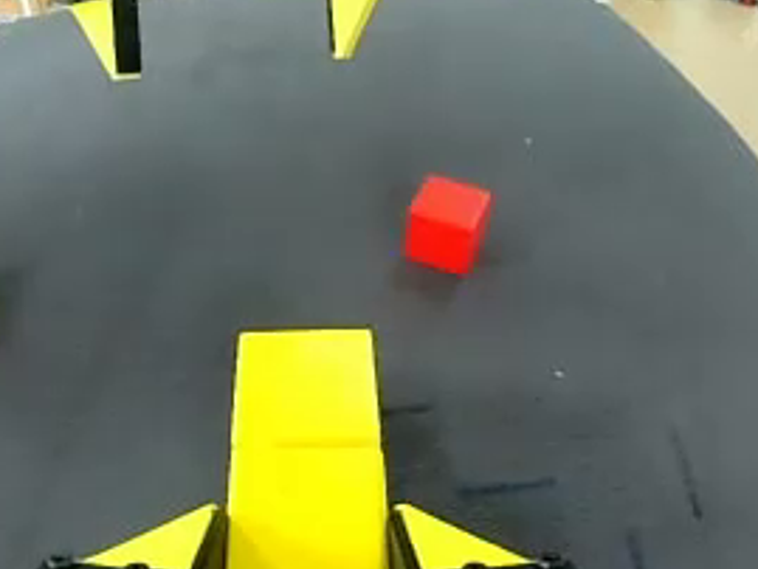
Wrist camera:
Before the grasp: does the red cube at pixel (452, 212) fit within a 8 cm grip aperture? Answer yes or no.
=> yes
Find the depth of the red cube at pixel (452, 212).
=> The red cube at pixel (452, 212) sits about 25.5 cm away.
